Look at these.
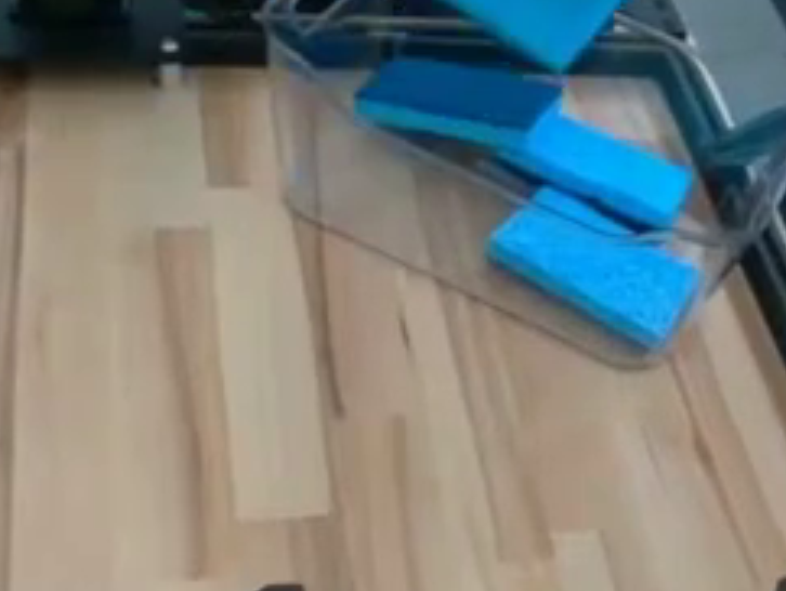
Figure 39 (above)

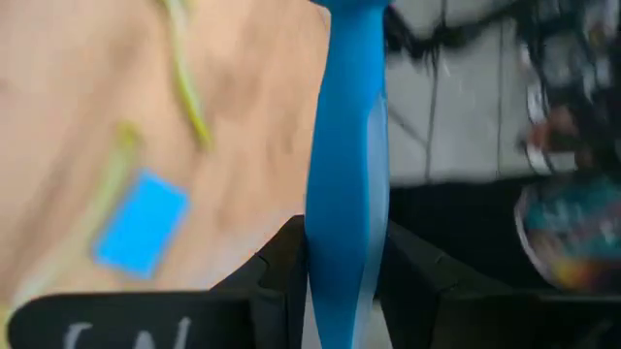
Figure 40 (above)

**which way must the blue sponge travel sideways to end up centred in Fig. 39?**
left

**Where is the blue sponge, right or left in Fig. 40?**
left

